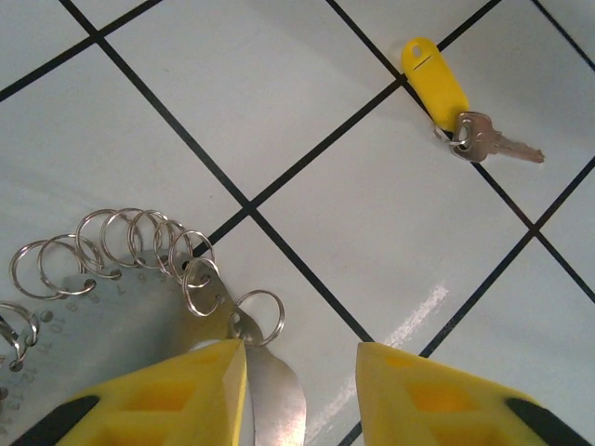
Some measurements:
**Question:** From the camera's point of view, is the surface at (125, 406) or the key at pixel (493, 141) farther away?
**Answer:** the key at pixel (493, 141)

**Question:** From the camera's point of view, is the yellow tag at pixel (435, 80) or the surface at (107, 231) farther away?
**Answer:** the yellow tag at pixel (435, 80)

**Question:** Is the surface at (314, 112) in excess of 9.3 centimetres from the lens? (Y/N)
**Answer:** Y

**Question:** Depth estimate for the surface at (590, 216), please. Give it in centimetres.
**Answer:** 18.9 centimetres

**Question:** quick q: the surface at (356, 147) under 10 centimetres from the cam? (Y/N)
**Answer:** N

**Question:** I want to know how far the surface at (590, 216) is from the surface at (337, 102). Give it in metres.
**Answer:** 0.144 metres

